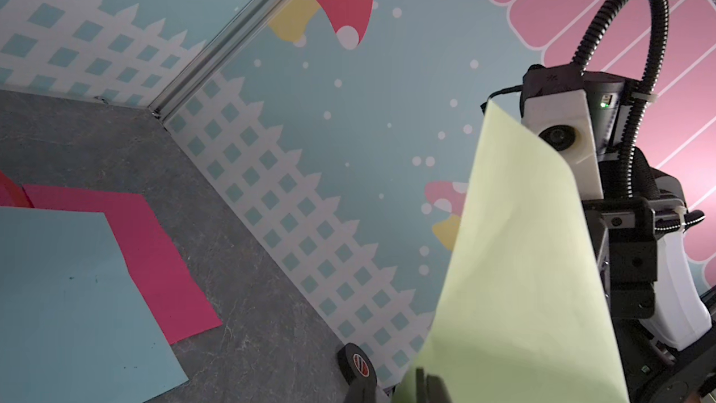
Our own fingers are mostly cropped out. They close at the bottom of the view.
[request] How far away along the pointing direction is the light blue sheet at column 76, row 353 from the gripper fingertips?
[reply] 16.6 cm
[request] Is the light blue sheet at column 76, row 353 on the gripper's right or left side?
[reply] left
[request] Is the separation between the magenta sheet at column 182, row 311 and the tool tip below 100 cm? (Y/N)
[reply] Y
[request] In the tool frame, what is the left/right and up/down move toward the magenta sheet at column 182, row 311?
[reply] left 24.7 cm; down 24.0 cm
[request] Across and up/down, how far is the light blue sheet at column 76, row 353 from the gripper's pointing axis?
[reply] left 26.8 cm; down 17.7 cm
